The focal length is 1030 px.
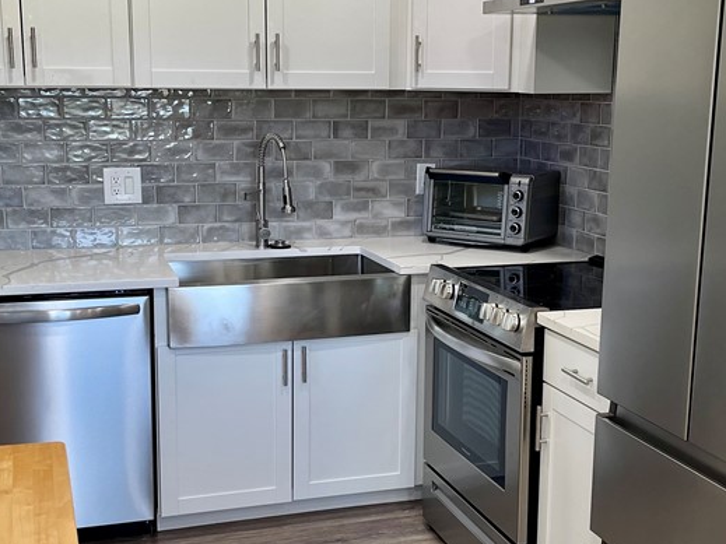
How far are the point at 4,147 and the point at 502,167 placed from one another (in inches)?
73.5

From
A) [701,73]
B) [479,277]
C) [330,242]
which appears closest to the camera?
[701,73]

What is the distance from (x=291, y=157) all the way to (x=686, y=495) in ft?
7.59

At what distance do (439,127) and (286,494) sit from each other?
1.56 m

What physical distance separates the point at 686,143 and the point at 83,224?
243cm

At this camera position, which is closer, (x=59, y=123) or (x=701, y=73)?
(x=701, y=73)

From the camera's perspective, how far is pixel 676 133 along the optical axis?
1.95 metres

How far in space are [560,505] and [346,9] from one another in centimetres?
185

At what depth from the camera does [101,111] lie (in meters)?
3.69

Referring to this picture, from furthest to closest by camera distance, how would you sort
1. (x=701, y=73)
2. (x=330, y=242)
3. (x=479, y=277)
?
1. (x=330, y=242)
2. (x=479, y=277)
3. (x=701, y=73)

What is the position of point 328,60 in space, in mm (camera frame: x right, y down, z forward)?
(-121, -735, 3589)

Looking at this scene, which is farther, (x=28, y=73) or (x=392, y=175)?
(x=392, y=175)

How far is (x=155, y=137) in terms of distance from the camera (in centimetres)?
377

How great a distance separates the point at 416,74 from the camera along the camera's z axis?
362 centimetres

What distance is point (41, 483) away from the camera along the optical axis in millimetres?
2007

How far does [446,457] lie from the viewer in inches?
131

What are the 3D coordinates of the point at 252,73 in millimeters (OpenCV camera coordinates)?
(-377, -678, 3522)

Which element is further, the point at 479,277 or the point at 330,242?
the point at 330,242

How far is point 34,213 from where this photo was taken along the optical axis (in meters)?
3.68

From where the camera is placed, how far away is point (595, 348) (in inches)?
95.2

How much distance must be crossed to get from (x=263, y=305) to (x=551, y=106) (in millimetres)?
1405

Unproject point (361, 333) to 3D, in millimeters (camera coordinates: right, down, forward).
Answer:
(-4, 205, 3414)

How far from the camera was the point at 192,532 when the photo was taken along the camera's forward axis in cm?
347
